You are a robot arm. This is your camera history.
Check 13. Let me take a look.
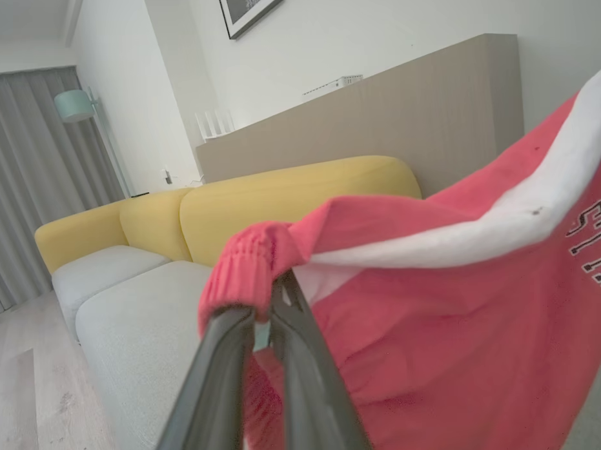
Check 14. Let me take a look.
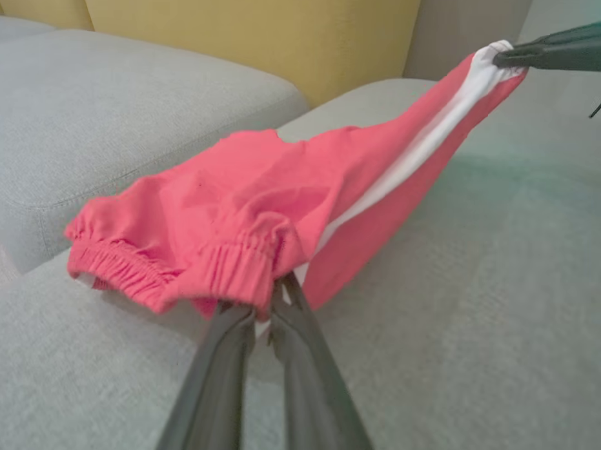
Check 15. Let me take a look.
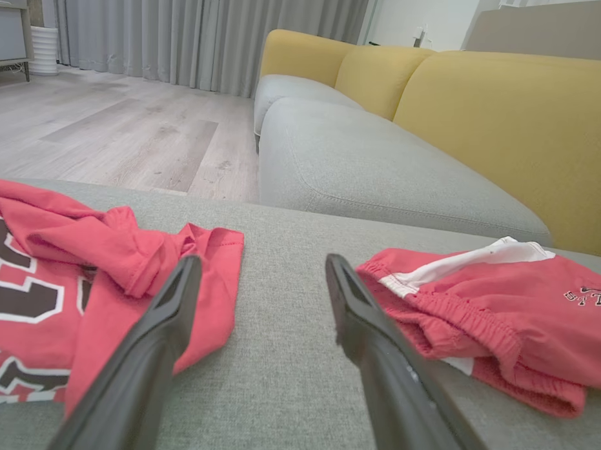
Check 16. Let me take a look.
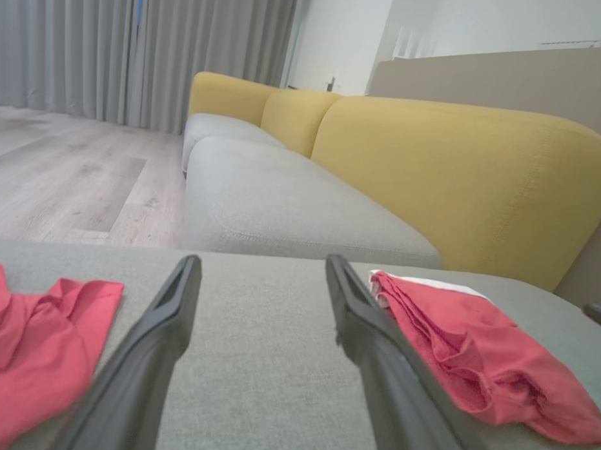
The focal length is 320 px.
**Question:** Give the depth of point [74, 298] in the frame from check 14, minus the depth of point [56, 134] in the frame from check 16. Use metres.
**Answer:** -1.95

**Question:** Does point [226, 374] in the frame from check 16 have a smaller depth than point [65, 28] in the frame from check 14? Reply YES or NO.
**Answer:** YES

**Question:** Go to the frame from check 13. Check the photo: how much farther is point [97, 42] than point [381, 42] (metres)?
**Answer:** 1.14

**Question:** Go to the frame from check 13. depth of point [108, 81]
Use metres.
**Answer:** 2.42

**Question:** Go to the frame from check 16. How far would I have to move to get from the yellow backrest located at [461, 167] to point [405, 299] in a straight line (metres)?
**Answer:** 0.65

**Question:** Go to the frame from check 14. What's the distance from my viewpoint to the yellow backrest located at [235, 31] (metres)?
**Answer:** 0.73

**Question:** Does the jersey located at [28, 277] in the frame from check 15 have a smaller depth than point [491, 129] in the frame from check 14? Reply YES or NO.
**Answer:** YES

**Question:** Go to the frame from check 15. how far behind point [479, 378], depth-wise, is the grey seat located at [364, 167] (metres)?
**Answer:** 0.46

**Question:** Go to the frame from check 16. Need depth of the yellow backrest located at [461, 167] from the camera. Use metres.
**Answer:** 0.83

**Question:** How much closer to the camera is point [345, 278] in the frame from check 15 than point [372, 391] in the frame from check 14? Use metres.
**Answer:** 0.06

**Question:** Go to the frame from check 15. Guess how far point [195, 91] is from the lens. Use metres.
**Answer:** 3.05

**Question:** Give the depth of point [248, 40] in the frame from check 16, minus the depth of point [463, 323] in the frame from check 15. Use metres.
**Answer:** 3.08

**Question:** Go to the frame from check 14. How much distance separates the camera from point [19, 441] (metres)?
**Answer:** 0.13

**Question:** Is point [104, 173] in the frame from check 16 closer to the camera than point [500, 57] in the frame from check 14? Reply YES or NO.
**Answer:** NO

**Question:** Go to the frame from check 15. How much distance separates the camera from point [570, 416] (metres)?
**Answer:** 0.18

